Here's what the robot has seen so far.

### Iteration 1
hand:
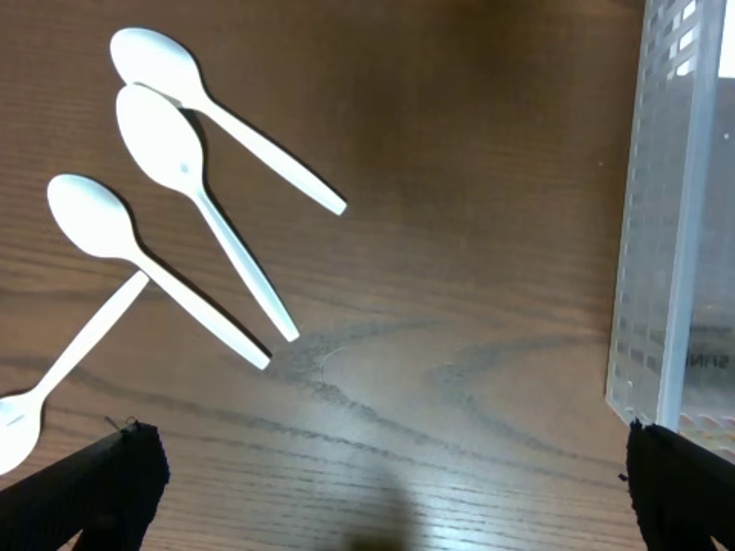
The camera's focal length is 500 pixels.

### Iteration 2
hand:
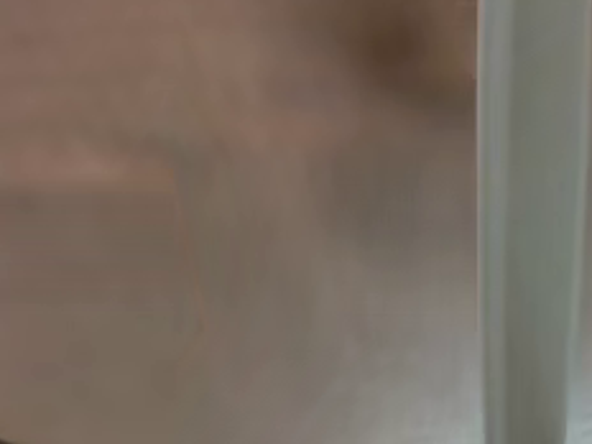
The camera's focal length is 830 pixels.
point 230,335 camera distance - 248 millimetres
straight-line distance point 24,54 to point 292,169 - 79 millimetres

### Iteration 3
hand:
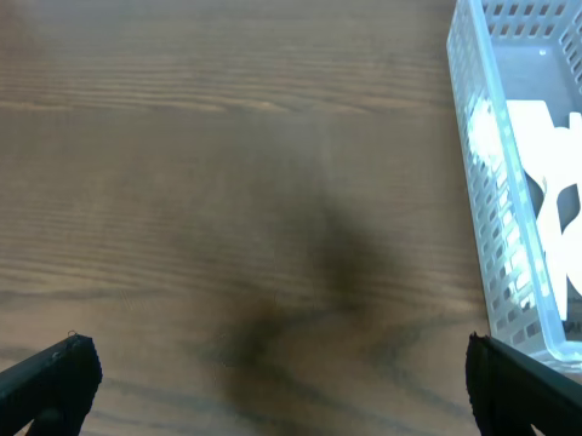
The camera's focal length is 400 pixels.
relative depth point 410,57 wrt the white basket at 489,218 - 126 millimetres
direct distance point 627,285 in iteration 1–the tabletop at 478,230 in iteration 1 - 87 millimetres
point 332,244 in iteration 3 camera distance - 296 millimetres
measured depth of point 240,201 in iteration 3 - 318 millimetres
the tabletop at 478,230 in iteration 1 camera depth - 283 millimetres
